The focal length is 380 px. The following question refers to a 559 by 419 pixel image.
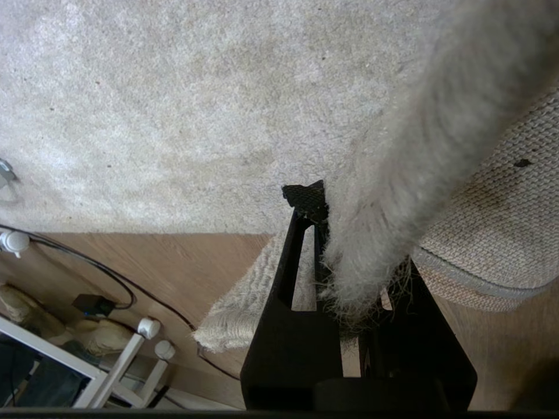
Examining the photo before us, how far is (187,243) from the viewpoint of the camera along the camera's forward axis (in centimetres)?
58.7

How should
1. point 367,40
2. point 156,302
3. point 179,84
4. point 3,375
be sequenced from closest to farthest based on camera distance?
point 367,40, point 179,84, point 156,302, point 3,375

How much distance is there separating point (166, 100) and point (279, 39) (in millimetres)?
139

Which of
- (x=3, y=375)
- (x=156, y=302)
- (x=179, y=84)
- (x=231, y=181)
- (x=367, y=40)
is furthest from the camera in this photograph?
(x=3, y=375)

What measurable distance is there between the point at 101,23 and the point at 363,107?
0.22m

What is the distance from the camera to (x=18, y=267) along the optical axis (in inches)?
44.00

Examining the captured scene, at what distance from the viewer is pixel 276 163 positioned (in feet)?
1.19

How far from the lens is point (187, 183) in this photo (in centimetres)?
44.8

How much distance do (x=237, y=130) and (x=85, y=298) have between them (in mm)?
912

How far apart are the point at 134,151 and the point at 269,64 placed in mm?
222

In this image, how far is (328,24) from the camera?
244 millimetres

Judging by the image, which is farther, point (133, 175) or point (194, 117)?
point (133, 175)

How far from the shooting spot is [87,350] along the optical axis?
1180 millimetres

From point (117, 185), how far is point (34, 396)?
100.8 centimetres

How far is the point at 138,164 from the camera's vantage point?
457 millimetres

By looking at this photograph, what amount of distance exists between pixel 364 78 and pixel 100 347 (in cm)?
119.8

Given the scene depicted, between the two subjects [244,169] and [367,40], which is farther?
[244,169]

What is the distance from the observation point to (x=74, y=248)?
81.0 cm

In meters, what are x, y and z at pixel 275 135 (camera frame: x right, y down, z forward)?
(-0.003, -0.064, 0.335)

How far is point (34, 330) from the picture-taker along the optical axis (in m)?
1.42

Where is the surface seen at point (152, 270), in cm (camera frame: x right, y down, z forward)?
(-23.8, 11.7, 73.3)

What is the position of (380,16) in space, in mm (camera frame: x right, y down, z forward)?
(61, -117, 227)

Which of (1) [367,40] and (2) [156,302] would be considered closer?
(1) [367,40]
